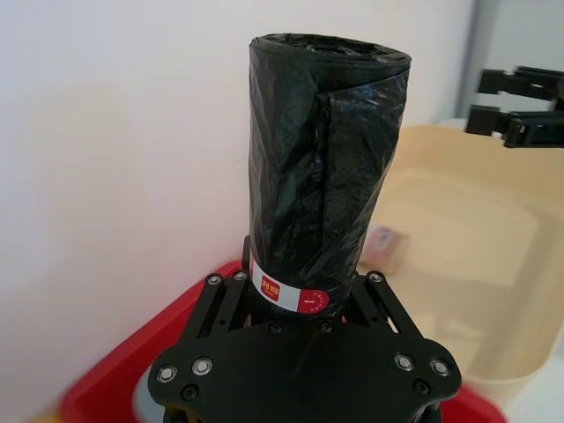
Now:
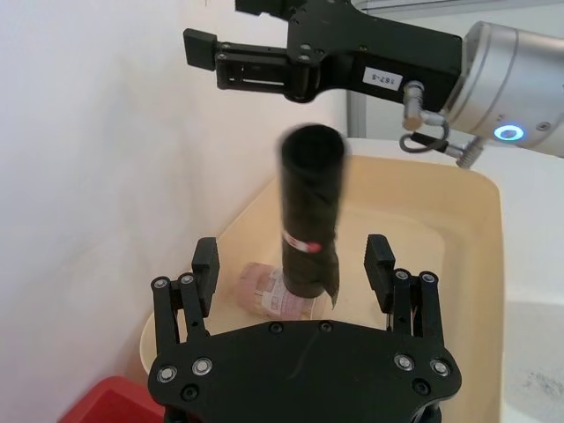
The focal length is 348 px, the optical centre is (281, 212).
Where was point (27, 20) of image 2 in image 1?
out of view
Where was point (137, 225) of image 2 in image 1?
hidden
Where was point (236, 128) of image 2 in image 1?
hidden
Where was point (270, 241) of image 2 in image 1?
hidden
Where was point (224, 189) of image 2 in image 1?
hidden
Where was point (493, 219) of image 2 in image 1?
out of view
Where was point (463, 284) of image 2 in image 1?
[549, 261]
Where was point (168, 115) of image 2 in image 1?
hidden
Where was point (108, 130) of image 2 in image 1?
hidden
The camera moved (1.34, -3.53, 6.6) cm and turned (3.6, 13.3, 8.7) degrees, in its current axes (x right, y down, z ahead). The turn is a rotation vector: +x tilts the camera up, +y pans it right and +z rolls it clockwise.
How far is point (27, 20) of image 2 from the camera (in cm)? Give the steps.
Match in image 1: out of view, so can't triangulate
Estimated depth ≈ 16.7 cm
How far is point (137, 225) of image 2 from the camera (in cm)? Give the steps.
Match in image 1: hidden, so can't triangulate
Estimated depth ≈ 26.6 cm
